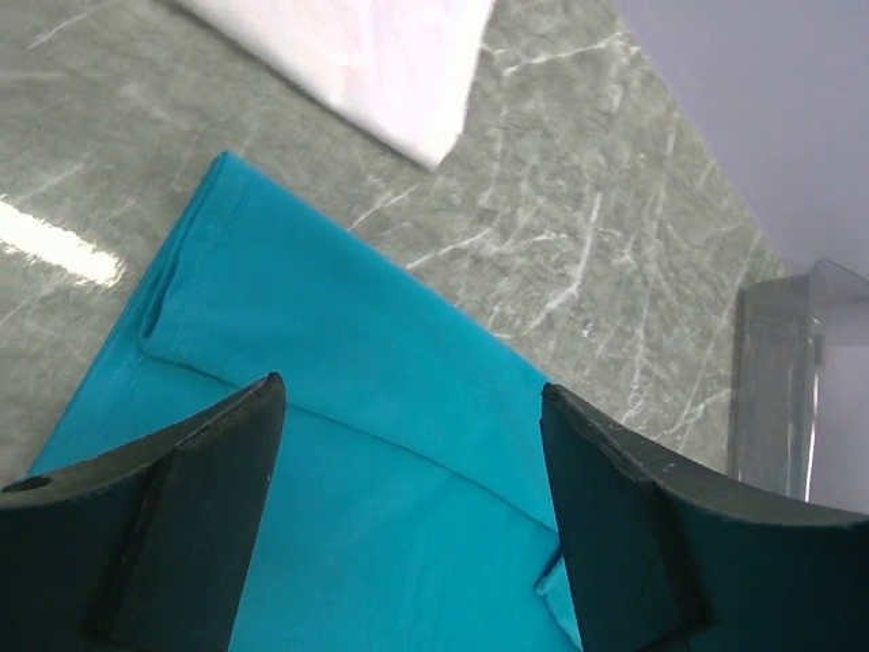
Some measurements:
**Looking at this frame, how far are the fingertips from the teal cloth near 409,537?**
around 23.7 centimeters

